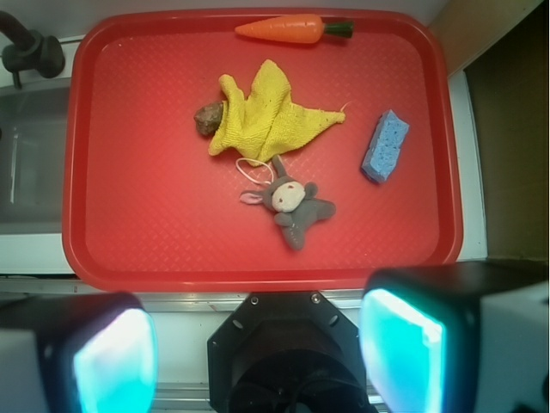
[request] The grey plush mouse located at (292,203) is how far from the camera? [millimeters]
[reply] 265 mm
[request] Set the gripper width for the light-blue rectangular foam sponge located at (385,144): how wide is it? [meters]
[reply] 0.031 m
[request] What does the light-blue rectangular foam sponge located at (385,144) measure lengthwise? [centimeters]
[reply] 7.3 cm
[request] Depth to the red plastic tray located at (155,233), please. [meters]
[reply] 0.296 m
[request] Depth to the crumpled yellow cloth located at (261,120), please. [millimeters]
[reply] 277 mm
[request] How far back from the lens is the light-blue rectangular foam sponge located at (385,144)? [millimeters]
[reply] 286 mm
